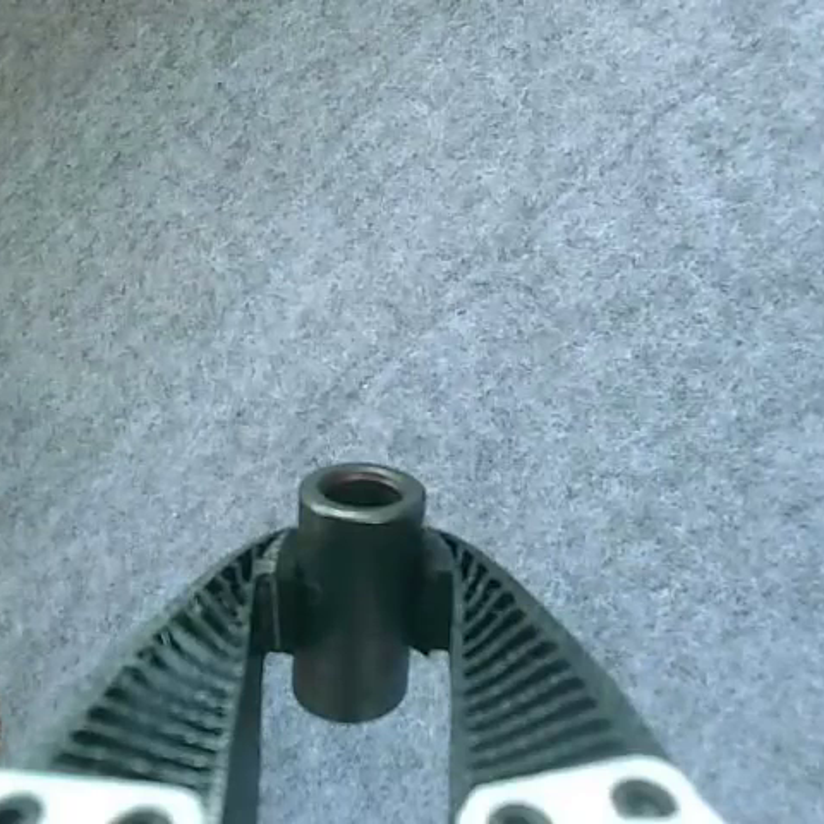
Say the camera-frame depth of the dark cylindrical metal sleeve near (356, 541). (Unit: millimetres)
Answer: Estimated at 111 mm.
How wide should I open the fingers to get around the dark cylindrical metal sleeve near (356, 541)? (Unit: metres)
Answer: Around 0.016 m across.
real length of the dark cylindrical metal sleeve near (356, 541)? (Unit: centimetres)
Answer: I'd say 3.9 cm.
